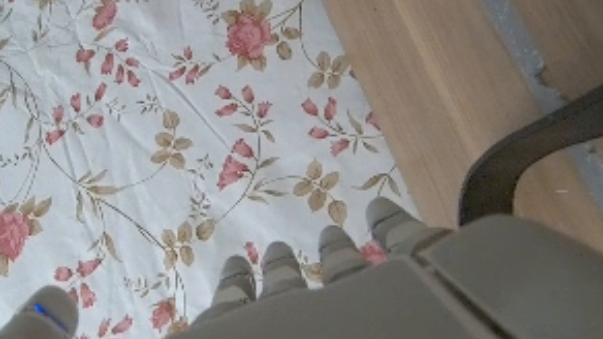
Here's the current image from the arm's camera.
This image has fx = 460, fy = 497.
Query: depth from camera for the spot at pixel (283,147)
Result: around 518 mm
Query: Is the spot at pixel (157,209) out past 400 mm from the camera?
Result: yes
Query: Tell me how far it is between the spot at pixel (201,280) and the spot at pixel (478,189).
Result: around 302 mm
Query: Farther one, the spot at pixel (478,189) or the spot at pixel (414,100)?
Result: the spot at pixel (414,100)
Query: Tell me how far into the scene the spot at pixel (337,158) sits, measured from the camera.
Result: around 514 mm
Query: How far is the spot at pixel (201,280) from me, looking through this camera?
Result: around 478 mm
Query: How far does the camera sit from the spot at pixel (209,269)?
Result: around 481 mm
